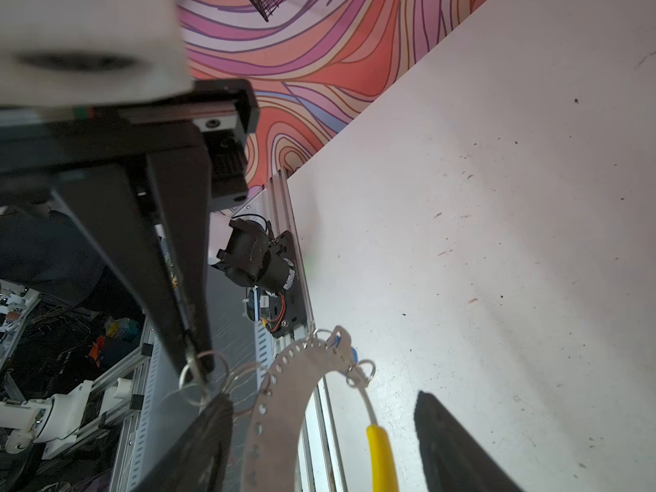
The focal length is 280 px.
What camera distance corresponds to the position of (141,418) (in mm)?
616

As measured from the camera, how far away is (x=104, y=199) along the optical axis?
0.091 metres

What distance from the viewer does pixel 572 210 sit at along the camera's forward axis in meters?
0.308

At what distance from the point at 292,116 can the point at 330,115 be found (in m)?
0.088

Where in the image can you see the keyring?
(280,403)

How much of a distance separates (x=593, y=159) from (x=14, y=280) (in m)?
1.560

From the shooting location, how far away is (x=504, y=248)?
1.087 ft

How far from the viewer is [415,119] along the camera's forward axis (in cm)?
50.8

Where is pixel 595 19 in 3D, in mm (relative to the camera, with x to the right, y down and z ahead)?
(351, -279, 388)

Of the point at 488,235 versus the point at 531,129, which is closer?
the point at 488,235

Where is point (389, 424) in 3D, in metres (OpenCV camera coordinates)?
(0.069, 0.190, 0.323)

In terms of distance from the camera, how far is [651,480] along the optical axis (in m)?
0.209

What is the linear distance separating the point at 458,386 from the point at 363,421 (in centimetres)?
11.9

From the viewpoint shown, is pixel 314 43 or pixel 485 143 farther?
pixel 314 43

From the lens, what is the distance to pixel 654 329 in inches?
9.42

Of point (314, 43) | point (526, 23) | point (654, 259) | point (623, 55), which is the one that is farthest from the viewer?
point (314, 43)

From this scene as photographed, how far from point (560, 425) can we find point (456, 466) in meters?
0.261

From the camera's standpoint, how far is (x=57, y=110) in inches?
3.46
